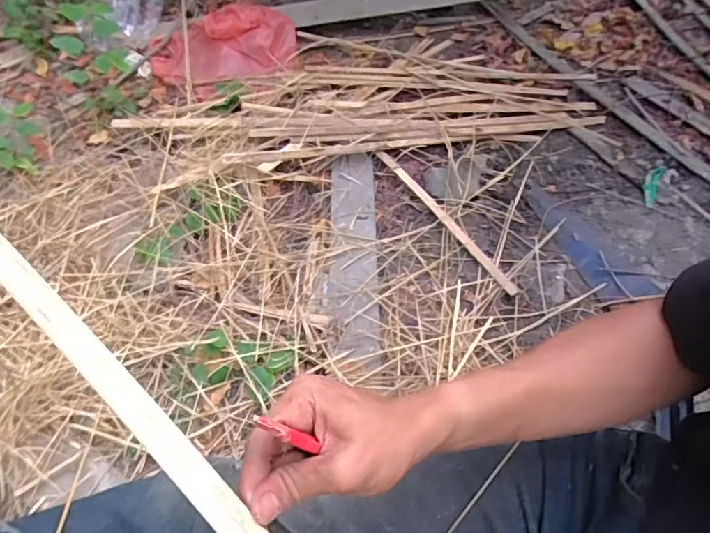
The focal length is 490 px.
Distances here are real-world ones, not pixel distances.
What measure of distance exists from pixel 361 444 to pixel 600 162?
0.989m

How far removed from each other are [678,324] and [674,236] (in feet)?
2.264

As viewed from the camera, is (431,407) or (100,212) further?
(100,212)

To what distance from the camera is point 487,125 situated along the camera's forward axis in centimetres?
112.9

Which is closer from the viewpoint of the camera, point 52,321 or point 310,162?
point 52,321

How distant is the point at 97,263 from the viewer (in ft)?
3.025

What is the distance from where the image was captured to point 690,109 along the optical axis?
3.700 feet

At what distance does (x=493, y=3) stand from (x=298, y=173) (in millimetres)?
785

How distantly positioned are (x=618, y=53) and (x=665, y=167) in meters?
0.440

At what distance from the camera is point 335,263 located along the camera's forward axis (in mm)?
954

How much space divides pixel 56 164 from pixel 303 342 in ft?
2.386

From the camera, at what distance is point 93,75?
4.264 ft

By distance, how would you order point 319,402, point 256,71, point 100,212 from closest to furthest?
point 319,402 < point 100,212 < point 256,71

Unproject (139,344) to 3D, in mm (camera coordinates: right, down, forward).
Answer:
(-365, 133, 828)

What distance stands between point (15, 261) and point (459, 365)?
64.8cm

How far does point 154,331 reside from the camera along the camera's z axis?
856 mm

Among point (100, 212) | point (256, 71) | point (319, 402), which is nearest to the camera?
point (319, 402)

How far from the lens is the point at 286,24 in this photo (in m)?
1.269

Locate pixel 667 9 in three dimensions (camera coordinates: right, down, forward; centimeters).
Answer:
(88.1, -72.4, 137.4)

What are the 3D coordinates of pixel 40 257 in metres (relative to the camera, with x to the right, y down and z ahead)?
(-0.584, -0.018, 0.907)

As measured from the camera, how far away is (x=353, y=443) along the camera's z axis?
298 millimetres

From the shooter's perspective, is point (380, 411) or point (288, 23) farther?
point (288, 23)

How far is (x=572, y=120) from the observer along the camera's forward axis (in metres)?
1.138
